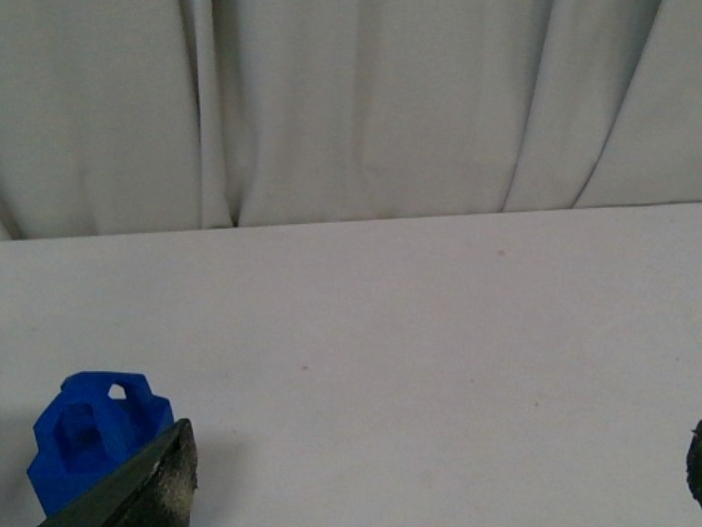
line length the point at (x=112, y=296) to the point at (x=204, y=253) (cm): 10.1
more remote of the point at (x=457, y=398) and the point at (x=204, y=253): point at (x=204, y=253)
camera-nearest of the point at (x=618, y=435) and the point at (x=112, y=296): point at (x=618, y=435)
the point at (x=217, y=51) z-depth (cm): 52.4
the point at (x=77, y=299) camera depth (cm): 50.5
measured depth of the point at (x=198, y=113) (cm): 54.8
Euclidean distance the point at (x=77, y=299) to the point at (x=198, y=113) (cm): 19.3
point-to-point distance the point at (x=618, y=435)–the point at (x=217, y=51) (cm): 43.7
